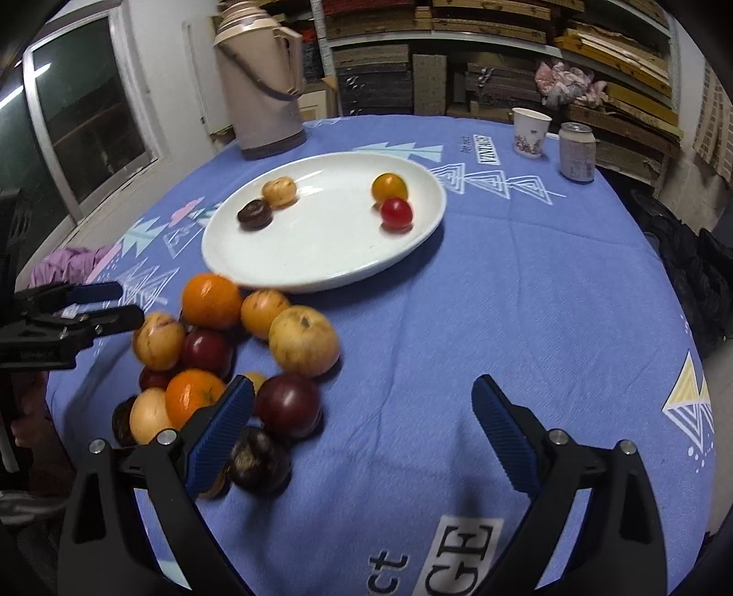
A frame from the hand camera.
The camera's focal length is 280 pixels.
(1) pixel (142, 227) vs pixel (320, 77), which is further away
Solution: pixel (320, 77)
(2) pixel (447, 429) vs pixel (440, 205), which is further away
Solution: pixel (440, 205)
(3) pixel (166, 219) vs pixel (493, 467), which is further away
Solution: pixel (166, 219)
(4) From the camera, how far is pixel (514, 401)?
Solution: roughly 5.9 in
(5) how far between pixel (514, 401) and pixel (493, 467)
Solution: roughly 1.7 in
(6) If you stretched a string from pixel (142, 227) straight to pixel (440, 205), how long would it be?
Solution: roughly 20.4 in
